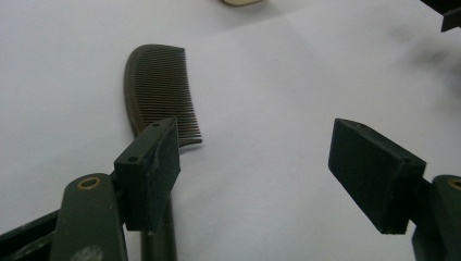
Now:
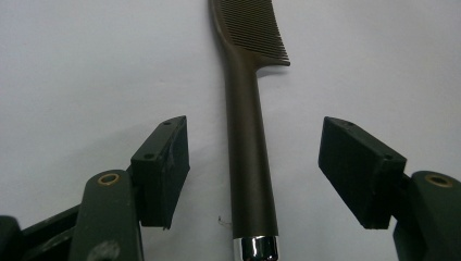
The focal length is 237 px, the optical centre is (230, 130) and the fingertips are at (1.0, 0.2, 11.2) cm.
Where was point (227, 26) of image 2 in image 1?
[138, 104]
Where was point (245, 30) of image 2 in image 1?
[157, 106]
